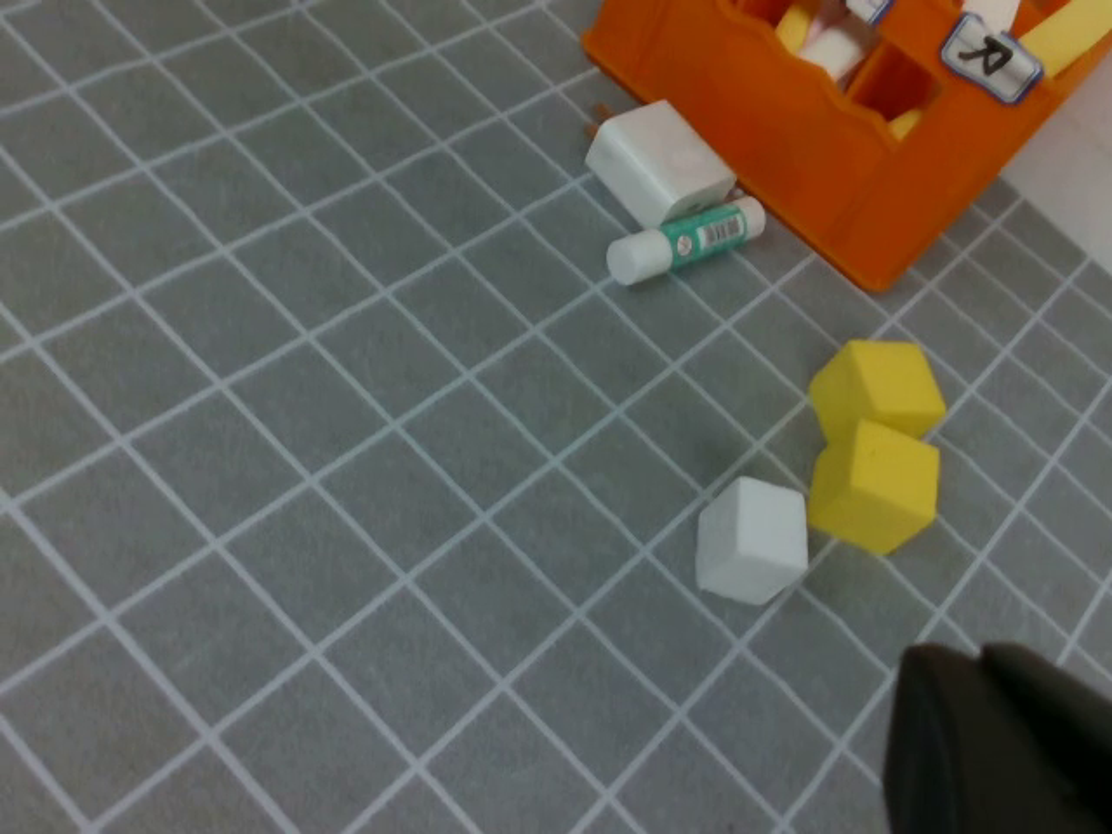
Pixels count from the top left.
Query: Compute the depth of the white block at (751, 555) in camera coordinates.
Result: About 14.1 in from the camera.
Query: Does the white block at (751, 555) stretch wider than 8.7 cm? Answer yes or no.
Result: No.
